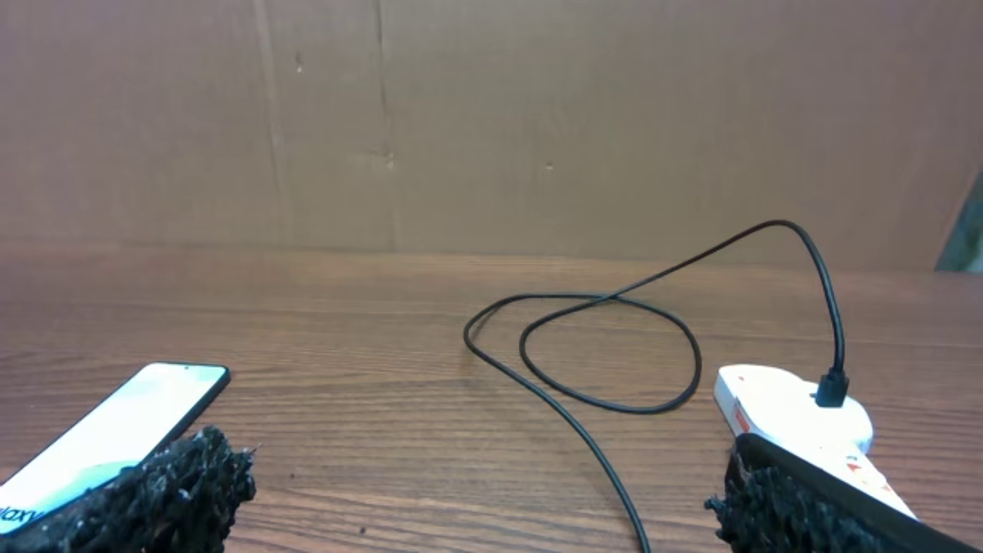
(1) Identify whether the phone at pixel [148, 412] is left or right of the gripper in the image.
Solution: Left
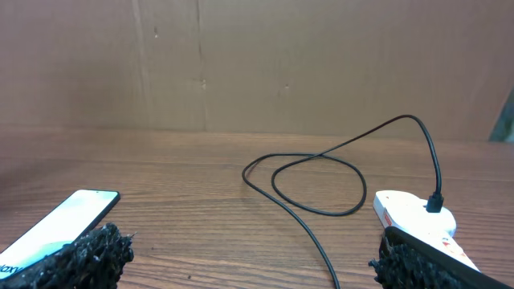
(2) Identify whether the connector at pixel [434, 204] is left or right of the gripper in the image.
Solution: Right
